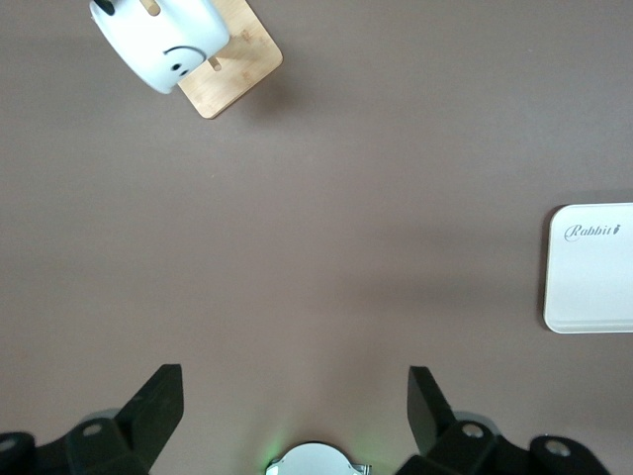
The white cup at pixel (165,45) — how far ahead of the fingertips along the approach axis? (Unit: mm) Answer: Approximately 196 mm
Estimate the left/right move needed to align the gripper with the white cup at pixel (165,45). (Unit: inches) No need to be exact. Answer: 5 in to the left
